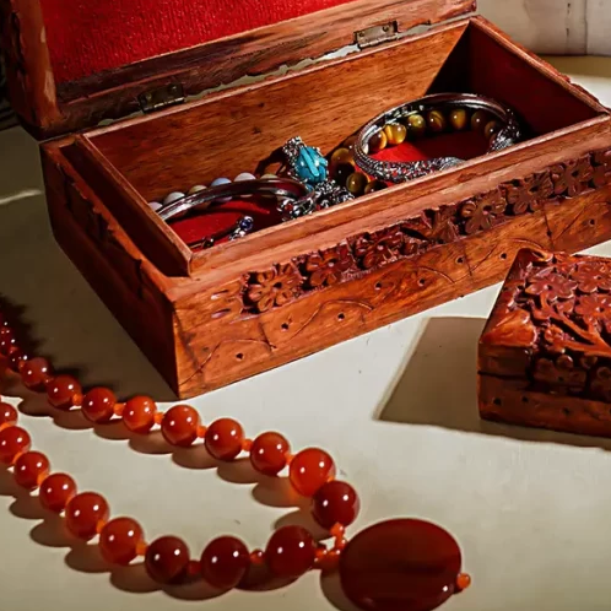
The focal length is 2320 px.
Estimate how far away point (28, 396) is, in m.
0.81
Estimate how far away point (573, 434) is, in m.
0.80
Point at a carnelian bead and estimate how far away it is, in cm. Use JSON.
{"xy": [400, 568], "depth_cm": 73.8}
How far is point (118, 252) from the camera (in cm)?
81.8
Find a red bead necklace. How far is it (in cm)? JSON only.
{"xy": [225, 561], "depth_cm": 73.8}
